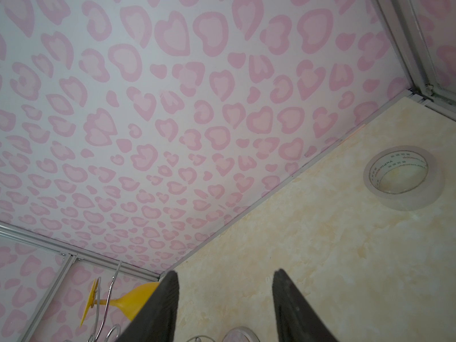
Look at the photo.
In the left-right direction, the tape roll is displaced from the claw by 34.1 cm to the right.
